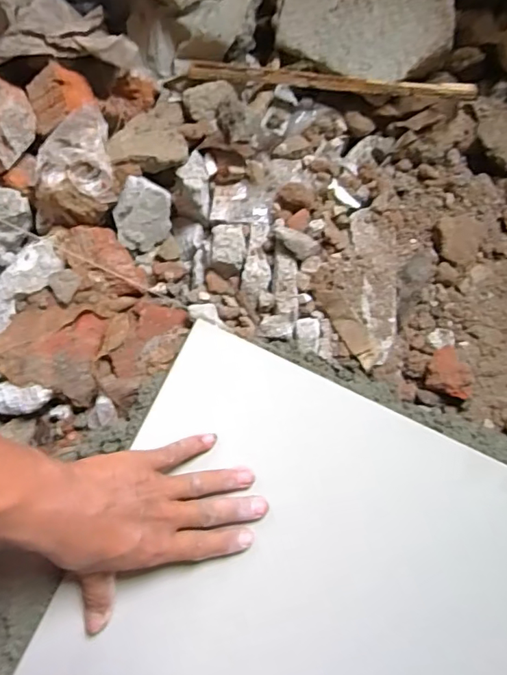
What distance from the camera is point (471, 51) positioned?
1.690 ft

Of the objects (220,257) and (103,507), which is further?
(220,257)

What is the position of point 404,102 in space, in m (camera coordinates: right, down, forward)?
(0.152, -0.238, 0.513)

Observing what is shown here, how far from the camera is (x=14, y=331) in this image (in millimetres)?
459

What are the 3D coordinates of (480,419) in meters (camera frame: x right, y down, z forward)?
(0.207, 0.075, 0.464)

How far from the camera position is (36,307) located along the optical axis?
465mm

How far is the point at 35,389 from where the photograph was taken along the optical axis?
43.9 cm

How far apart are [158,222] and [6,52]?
8.65 inches

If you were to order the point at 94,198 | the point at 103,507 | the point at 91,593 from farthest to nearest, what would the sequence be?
the point at 94,198
the point at 91,593
the point at 103,507

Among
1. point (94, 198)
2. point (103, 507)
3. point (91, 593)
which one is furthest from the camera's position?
point (94, 198)

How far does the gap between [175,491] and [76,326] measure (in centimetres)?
18.0

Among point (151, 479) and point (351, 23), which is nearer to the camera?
point (151, 479)

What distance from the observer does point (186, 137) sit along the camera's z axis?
0.50 metres

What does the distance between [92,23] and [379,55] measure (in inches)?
11.22

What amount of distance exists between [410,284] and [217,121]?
247 mm

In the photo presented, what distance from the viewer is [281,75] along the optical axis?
49.4 cm

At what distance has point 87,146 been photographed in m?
0.45

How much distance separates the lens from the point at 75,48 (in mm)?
493

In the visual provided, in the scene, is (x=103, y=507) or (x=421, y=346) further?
(x=421, y=346)

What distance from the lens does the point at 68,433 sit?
454 mm

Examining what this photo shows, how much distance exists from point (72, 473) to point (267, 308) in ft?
0.72

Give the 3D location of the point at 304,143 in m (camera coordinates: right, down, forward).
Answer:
(0.051, -0.195, 0.510)

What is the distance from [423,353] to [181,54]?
378mm
